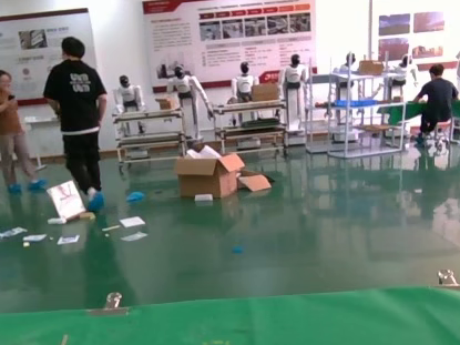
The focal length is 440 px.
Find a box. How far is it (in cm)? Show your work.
Location: (202, 176)
Edges: (178, 179), (237, 175)
Size in the image = √((237 − 178)² + (179 − 175)²) = 59 px
Real size ≈ 60.7 cm
Distance = focal length × real size / size in the image = 440 × 60.7 / 59 = 452.7 cm
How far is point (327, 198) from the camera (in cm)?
444.6
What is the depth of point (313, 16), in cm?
682.9
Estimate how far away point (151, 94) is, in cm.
708.9
